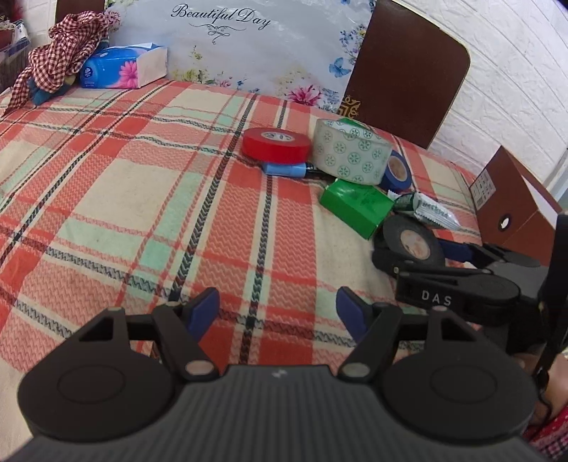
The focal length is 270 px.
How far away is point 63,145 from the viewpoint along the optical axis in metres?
0.21

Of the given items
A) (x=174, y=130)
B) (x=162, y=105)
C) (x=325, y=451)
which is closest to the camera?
(x=325, y=451)

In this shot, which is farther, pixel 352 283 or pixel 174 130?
pixel 174 130

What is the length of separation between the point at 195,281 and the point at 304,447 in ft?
0.46

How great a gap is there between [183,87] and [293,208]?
0.29m

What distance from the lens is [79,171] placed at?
19.8cm

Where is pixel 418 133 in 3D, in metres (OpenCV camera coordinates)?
(0.275, -0.189, 0.444)

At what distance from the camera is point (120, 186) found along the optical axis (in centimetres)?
19.9

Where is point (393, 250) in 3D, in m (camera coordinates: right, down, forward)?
(0.097, 0.017, 0.209)

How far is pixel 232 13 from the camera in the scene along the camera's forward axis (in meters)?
0.32

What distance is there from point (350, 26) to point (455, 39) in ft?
0.67

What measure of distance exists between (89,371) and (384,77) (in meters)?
0.50

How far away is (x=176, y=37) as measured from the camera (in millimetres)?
343

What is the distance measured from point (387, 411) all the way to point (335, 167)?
0.23 meters

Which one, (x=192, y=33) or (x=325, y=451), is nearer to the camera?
(x=325, y=451)

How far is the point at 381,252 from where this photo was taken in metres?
0.21

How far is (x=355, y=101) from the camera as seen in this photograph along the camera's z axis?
42.0 cm

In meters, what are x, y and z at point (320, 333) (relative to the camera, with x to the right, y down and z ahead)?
(0.028, 0.067, 0.162)

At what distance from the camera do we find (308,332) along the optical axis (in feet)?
0.53

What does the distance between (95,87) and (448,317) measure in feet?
1.68

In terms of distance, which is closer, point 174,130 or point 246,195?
point 246,195

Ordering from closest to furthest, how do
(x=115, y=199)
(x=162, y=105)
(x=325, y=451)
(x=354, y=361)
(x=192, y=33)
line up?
(x=325, y=451) → (x=354, y=361) → (x=115, y=199) → (x=162, y=105) → (x=192, y=33)

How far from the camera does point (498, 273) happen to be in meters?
0.15
